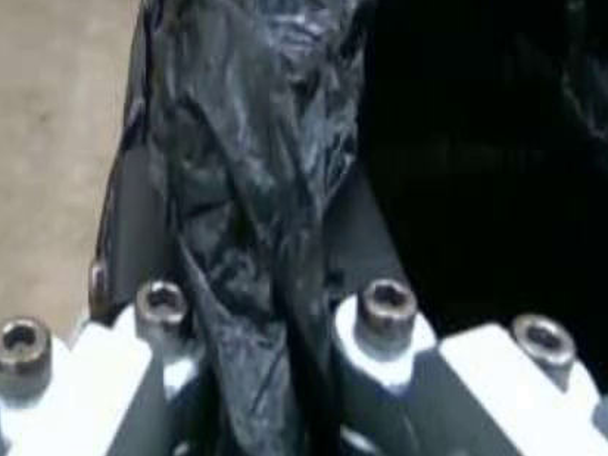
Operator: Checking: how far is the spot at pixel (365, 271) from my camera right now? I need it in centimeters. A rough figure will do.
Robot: 11 cm.
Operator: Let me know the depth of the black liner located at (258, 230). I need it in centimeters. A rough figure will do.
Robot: 10 cm.
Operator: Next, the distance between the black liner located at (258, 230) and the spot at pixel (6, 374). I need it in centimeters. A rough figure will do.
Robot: 4 cm.
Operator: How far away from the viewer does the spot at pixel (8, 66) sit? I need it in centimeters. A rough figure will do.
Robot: 75 cm.
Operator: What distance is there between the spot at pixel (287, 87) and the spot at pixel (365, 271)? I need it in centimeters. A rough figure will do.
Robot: 2 cm.
